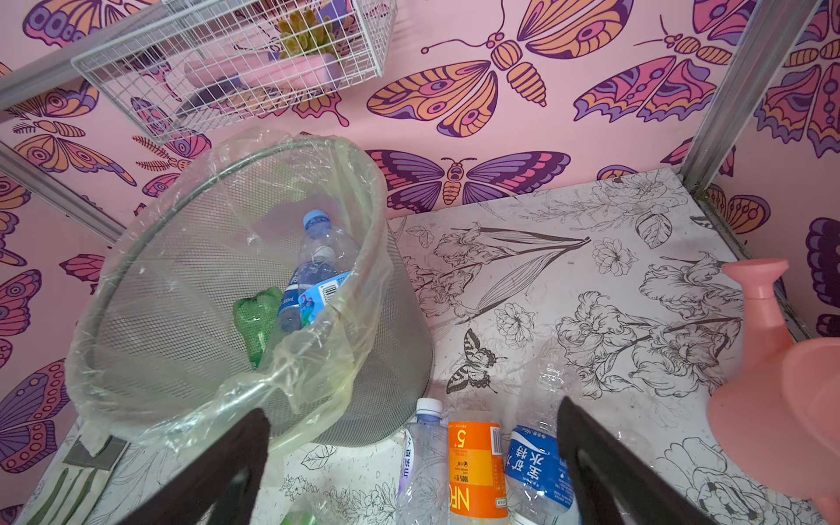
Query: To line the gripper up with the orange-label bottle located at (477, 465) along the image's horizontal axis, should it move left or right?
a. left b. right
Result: b
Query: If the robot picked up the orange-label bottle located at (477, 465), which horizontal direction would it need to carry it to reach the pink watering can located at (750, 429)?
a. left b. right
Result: b
